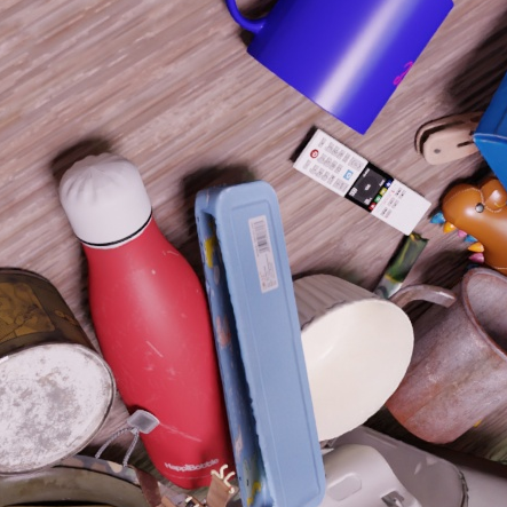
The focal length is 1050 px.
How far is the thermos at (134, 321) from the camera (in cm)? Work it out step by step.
Edge pixels: (104, 153), (195, 490)
Real size parallel to the image plane ≈ 20.6 cm
Size in the image = √((195 − 104)² + (490 − 153)²) = 349 px
Depth = focal length × real size ÷ size in the image = 1050 × 20.6 ÷ 349 = 62.0 cm
